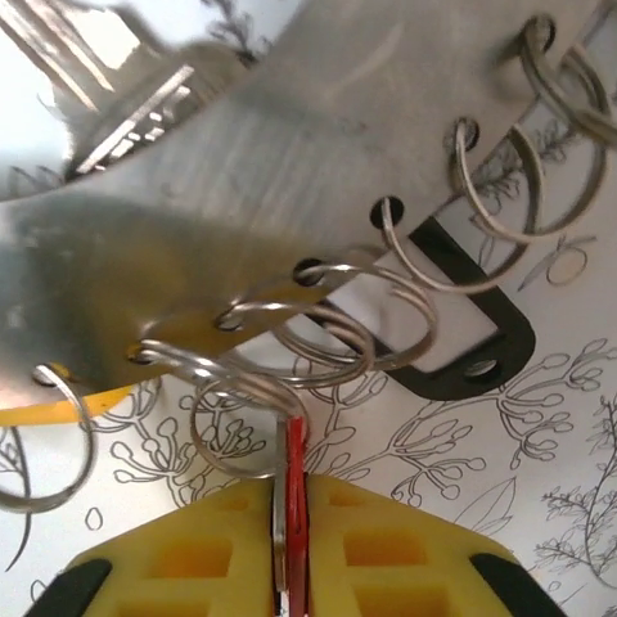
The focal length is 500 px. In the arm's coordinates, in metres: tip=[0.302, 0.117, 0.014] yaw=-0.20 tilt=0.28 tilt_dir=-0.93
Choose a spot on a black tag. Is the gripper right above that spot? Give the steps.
Black tag: pixel (496, 347)
Where the gripper would land: (282, 480)
Offset right in the image ≈ 0.037 m
Offset up in the image ≈ 0.027 m
Image right, in the arm's axes = (cos(yaw), sin(yaw)) = (cos(-0.20), sin(-0.20)) = (0.980, -0.199)
Image up, in the arm's axes = (-sin(yaw), cos(yaw)) = (0.199, 0.980)
Move = offset right × image right + offset up × image up = 0.037 × (0.980, -0.199) + 0.027 × (0.199, 0.980) = (0.042, 0.019) m
Goal = tip + move = (0.302, 0.117) + (0.042, 0.019) = (0.344, 0.136) m
Length of the move = √(0.042² + 0.019²) = 0.046 m
Lined up (within 0.02 m)? 0.046 ≥ 0.02, so no
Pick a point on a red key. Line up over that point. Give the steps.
Red key: pixel (295, 455)
Where the gripper would land: (282, 480)
Offset right in the image ≈ 0.000 m
Offset up in the image ≈ 0.018 m
Image right, in the arm's axes = (cos(yaw), sin(yaw)) = (cos(-0.20), sin(-0.20)) = (0.980, -0.199)
Image up, in the arm's axes = (-sin(yaw), cos(yaw)) = (0.199, 0.980)
Move = offset right × image right + offset up × image up = 0.000 × (0.980, -0.199) + 0.018 × (0.199, 0.980) = (0.004, 0.018) m
Goal = tip + move = (0.302, 0.117) + (0.004, 0.018) = (0.306, 0.135) m
Length of the move = √(0.004² + 0.018²) = 0.018 m
Lined up to begin with (within 0.02 m)? 0.018 < 0.02, so yes
